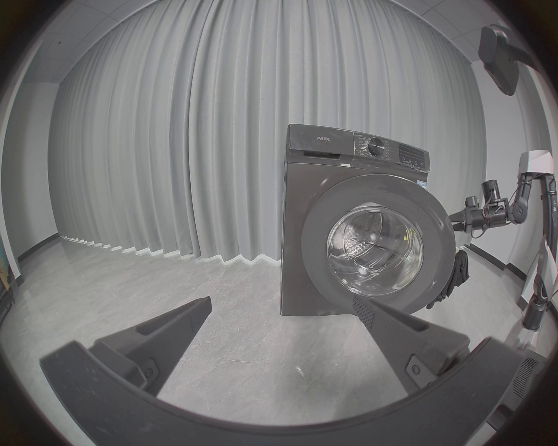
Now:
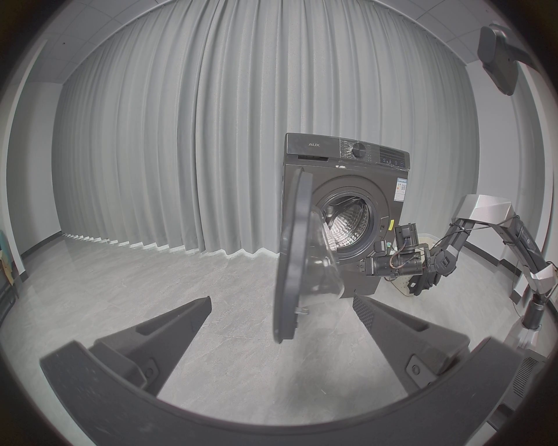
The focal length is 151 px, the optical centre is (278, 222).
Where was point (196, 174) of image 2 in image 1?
[190, 174]
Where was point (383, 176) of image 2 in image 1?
[402, 178]
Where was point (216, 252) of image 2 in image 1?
[213, 258]
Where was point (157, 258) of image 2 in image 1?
[149, 265]
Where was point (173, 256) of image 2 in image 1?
[166, 263]
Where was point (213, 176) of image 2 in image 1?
[208, 177]
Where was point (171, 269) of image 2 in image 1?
[164, 278]
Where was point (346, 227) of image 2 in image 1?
[355, 234]
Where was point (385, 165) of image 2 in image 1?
[405, 166]
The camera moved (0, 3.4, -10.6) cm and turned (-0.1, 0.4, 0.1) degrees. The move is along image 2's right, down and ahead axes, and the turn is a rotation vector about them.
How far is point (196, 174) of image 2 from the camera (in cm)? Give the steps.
Match in image 1: (190, 174)
Lens distortion: too large to triangulate
Depth by eye ≈ 102.4 cm
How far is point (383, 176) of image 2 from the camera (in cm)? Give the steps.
Match in image 1: (402, 178)
Lens distortion: too large to triangulate
Depth by eye ≈ 56.8 cm
